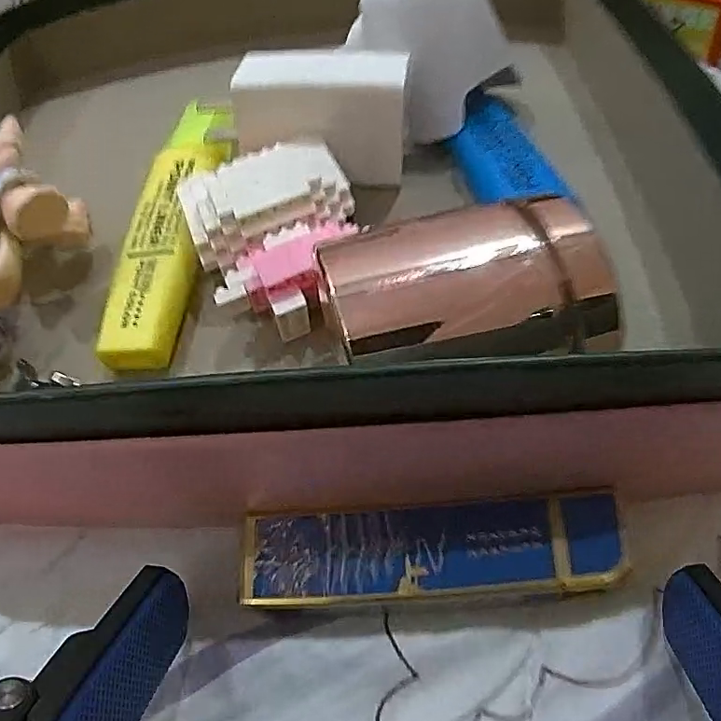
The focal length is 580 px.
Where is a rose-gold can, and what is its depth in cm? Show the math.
Location: (514, 277)
Edge pixels: (322, 299), (611, 270)
Size in the image = √((611 − 322)² + (299 − 270)²) = 290 px
True size ≈ 5.3 cm
Distance from the camera = focal length × true size ÷ size in the image = 580 × 5.3 ÷ 290 = 10.6 cm
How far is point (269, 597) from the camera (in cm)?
10.6
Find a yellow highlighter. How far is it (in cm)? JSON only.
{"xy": [156, 272], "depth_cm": 14.0}
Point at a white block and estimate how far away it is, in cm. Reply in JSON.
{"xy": [342, 100], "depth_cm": 14.1}
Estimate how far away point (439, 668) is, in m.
0.110
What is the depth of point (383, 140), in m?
0.152
